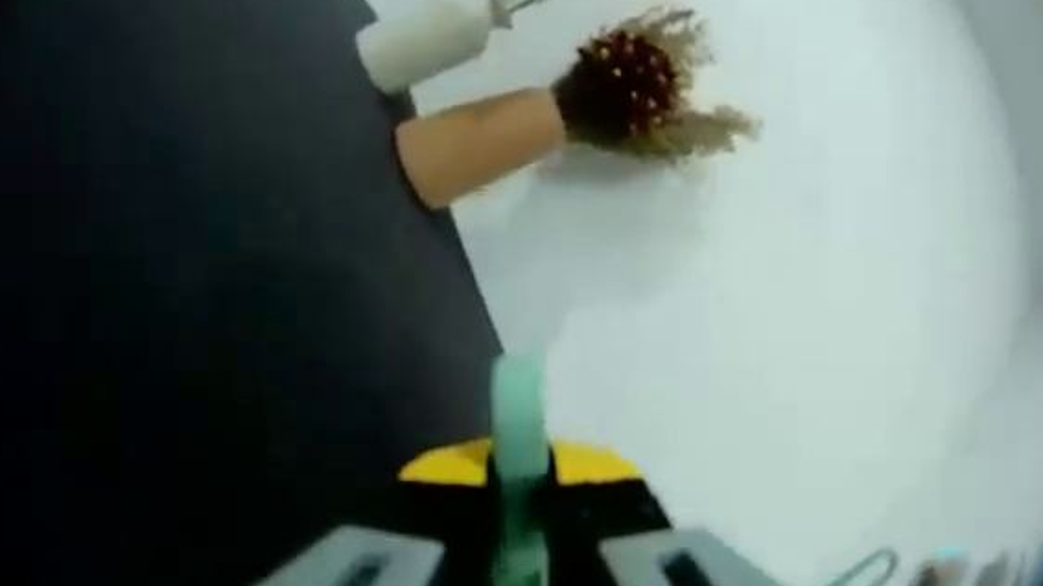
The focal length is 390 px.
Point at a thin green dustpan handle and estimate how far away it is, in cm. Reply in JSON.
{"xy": [518, 410], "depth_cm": 8.6}
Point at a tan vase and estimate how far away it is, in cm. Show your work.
Position in the image: (485, 142)
Opposite edges: (466, 103), (499, 180)
Size in the image = √((499 − 466)² + (180 − 103)²) = 84 px
Physical size ≈ 7.3 cm
Distance from the camera = focal length × physical size / size in the image = 390 × 7.3 / 84 = 33.9 cm
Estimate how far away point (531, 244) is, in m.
0.461
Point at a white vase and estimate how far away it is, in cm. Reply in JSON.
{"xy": [430, 41], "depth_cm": 29.7}
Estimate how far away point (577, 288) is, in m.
0.458
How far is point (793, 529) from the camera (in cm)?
44.0
